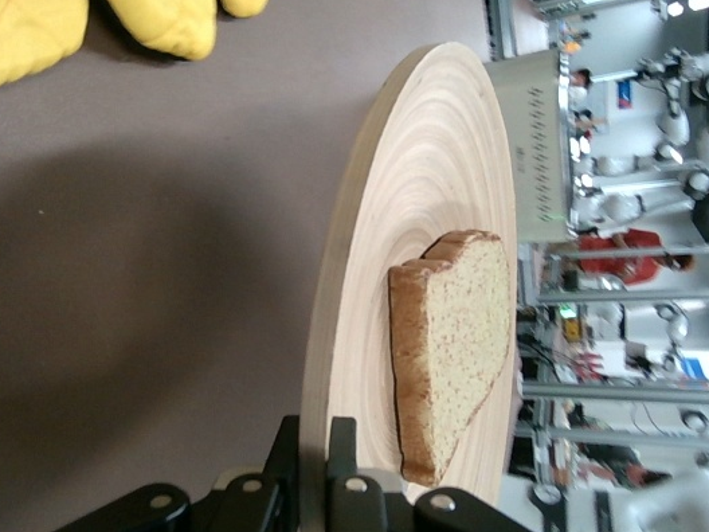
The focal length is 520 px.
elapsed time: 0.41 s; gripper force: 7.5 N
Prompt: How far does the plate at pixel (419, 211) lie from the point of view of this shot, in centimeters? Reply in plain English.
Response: Looks like 24.6 cm.

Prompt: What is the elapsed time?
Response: The elapsed time is 0.41 s.

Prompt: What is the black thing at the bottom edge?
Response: It is a robot gripper.

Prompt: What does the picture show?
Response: A black robot gripper holds the edge of a round wooden board with a slice of bread on it, above a brown surface, with people and robotic equipment in the background.

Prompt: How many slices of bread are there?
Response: There is one slice of bread.

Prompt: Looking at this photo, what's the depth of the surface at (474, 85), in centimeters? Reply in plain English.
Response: It's about 26.0 cm away.

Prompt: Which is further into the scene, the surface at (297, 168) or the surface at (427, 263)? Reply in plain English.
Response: The surface at (297, 168) is deeper.

